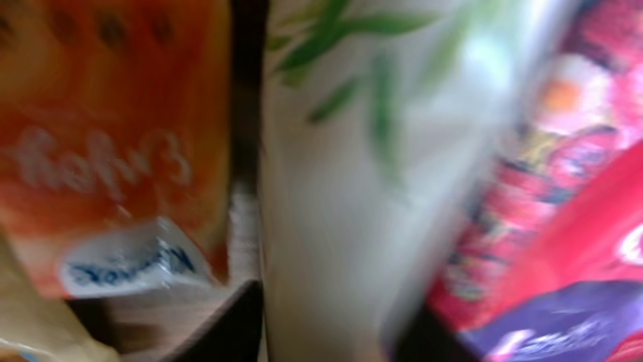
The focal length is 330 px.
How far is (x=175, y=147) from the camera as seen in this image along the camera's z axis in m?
0.070

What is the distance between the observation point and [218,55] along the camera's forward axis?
6.6 cm

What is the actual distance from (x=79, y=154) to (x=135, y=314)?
0.091 metres

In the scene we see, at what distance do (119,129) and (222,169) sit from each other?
2.3 centimetres

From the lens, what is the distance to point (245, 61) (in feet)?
0.291

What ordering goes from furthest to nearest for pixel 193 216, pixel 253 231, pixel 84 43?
pixel 253 231, pixel 193 216, pixel 84 43

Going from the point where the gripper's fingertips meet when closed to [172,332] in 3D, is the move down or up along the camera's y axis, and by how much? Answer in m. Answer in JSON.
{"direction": "down", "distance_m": 0.031}

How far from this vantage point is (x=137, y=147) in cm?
6.7

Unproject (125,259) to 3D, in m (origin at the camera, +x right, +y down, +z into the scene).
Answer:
(-0.050, 0.020, 0.081)

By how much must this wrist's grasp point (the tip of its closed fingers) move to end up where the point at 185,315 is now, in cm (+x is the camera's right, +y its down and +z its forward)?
(-5.6, 2.2, 4.0)

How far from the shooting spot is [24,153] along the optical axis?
62 millimetres

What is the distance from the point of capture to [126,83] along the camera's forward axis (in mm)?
61

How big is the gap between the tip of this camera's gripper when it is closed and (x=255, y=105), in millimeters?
59

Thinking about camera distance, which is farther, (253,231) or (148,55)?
(253,231)

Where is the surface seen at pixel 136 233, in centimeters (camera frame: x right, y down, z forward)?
(-4.4, 1.2, 7.7)

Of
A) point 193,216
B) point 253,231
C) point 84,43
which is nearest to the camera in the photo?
point 84,43

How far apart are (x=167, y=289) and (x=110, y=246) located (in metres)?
0.055

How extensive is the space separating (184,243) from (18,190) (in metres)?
0.035

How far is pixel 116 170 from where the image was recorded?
68mm

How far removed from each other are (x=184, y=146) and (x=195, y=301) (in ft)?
0.283

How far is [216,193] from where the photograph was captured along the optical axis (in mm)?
80

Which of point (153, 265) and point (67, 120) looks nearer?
point (67, 120)

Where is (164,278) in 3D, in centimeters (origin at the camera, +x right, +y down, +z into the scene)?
(-4.3, 2.6, 8.8)

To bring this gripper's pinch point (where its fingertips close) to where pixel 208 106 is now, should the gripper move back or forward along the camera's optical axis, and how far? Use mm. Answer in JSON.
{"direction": "back", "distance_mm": 26}

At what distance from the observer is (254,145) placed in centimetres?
10.3

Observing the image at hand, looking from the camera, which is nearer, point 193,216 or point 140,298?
point 193,216
